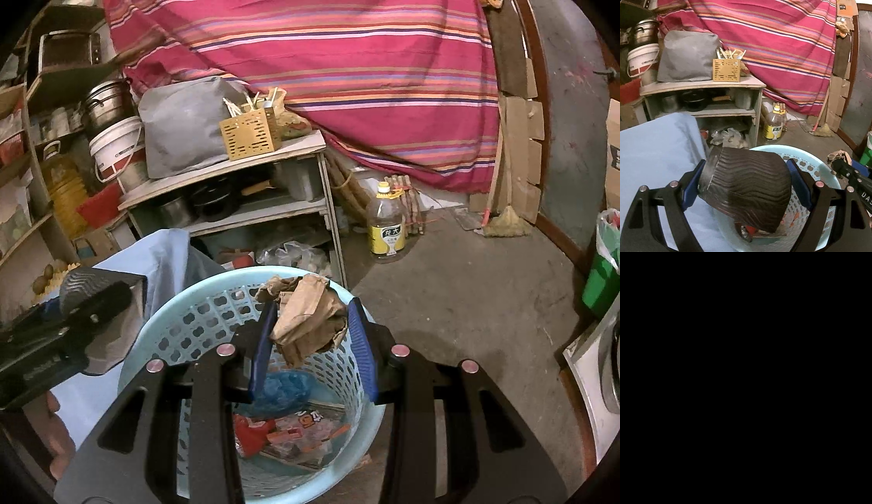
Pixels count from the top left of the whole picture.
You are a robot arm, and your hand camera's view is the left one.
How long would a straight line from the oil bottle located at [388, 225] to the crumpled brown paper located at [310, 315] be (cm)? 88.1 cm.
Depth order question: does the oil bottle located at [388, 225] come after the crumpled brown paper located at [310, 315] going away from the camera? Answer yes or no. Yes.
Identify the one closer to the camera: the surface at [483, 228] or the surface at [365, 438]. The surface at [365, 438].
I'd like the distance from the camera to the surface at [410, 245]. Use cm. 107.3 cm.
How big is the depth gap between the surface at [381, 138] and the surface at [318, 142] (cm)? 27.6 cm.
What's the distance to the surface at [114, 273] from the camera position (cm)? 12.8 cm.
